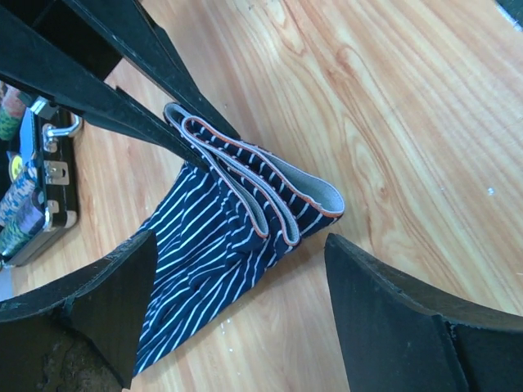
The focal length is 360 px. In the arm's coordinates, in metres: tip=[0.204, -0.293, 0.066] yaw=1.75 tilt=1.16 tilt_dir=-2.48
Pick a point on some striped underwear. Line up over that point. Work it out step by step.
Striped underwear: pixel (213, 249)
Where the gripper would land: (257, 239)
Error right in the picture ~ -0.068 m
Error up in the picture ~ -0.010 m
Picture right, in the arm's axes = (cos(yaw), sin(yaw)) = (cos(1.75), sin(1.75)) = (-0.178, 0.984)
Picture up, in the arm's axes = (-sin(yaw), cos(yaw)) = (-0.984, -0.178)
Move = error right * picture right + error up * picture up = -0.068 * (-0.178, 0.984) + (-0.010) * (-0.984, -0.178) = (0.022, -0.065) m
Goal = tip + move = (0.204, -0.293) + (0.022, -0.065) = (0.226, -0.358) m
Length of the move = sqrt(0.022**2 + (-0.065)**2) = 0.069 m
Lined up already (within 0.02 m)? 0.069 >= 0.02, so no
